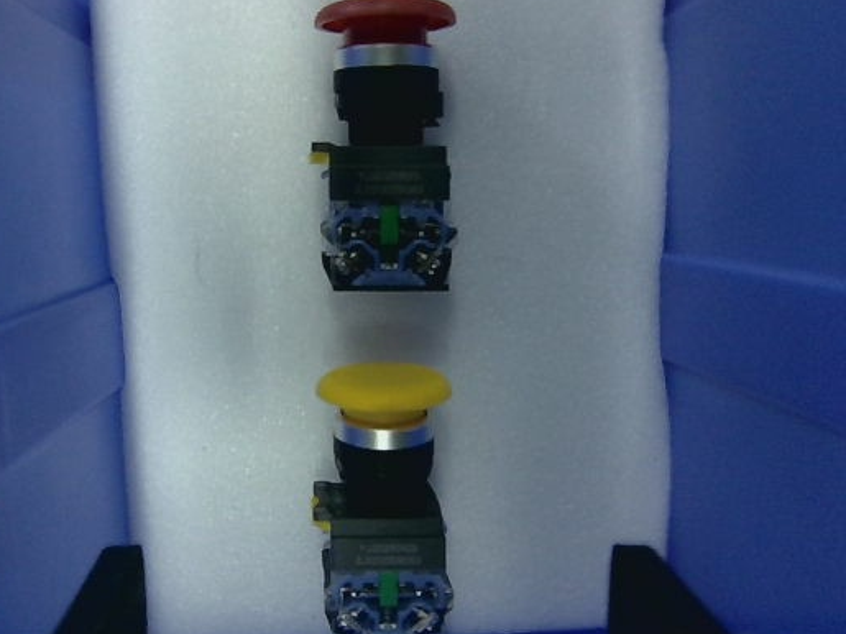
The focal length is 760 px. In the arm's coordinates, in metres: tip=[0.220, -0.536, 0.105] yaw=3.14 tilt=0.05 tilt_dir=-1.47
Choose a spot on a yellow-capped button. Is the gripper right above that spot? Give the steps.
Yellow-capped button: pixel (377, 395)
Where the gripper would land: (371, 481)
Gap right in the picture ≈ 0.002 m
Gap up in the picture ≈ 0.025 m
Picture right, in the arm's axes = (cos(yaw), sin(yaw)) = (cos(3.14), sin(3.14)) = (-1.000, 0.002)
Picture up, in the arm's axes = (-sin(yaw), cos(yaw)) = (-0.002, -1.000)
Move = gap right × picture right + gap up × picture up = 0.002 × (-1.000, 0.002) + 0.025 × (-0.002, -1.000) = (-0.002, -0.025) m
Goal = tip + move = (0.220, -0.536) + (-0.002, -0.025) = (0.218, -0.561) m
Length of the move = √((-0.002)² + (-0.025)²) = 0.025 m
Lined up (within 0.02 m)? 0.025 ≥ 0.02, so no
